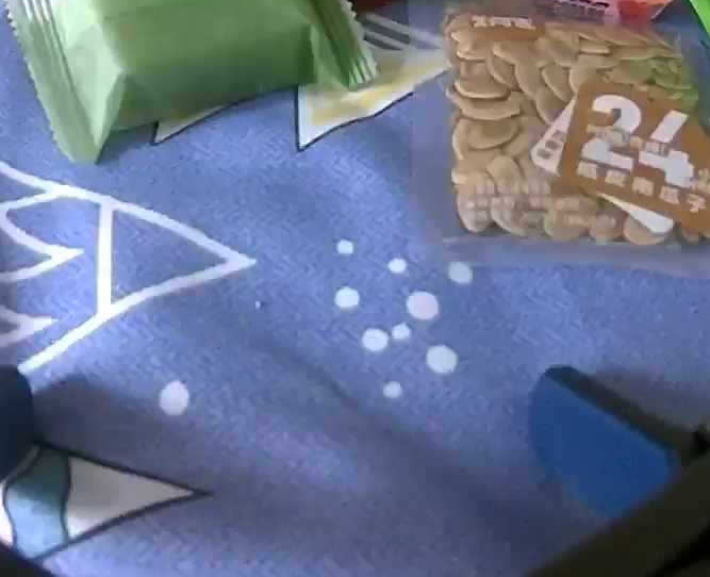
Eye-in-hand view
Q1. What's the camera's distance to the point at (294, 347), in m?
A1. About 0.158 meters

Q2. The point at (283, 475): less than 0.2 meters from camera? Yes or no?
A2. Yes

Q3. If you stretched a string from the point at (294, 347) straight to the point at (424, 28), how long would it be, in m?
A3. About 0.110 meters

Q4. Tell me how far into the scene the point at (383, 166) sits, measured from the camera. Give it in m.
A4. About 0.187 meters

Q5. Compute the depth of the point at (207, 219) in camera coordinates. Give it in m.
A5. About 0.175 meters

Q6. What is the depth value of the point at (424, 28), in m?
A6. About 0.218 meters

